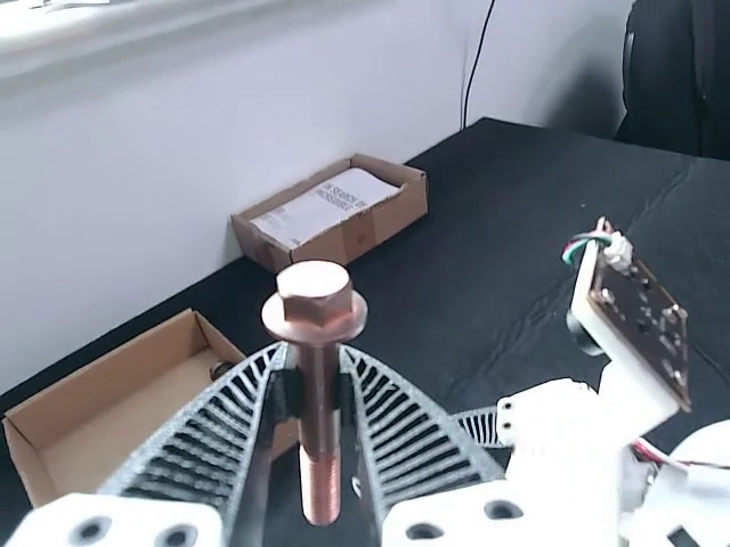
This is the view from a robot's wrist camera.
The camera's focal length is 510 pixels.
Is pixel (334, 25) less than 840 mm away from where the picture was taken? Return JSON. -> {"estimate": true}
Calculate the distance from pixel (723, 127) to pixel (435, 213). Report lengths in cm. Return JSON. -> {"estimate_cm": 64.8}
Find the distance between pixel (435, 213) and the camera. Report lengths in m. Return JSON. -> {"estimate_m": 0.629}
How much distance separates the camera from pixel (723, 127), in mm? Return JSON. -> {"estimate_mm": 914}
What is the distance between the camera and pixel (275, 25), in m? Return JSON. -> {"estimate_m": 0.515}
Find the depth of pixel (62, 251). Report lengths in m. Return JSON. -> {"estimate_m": 0.450}
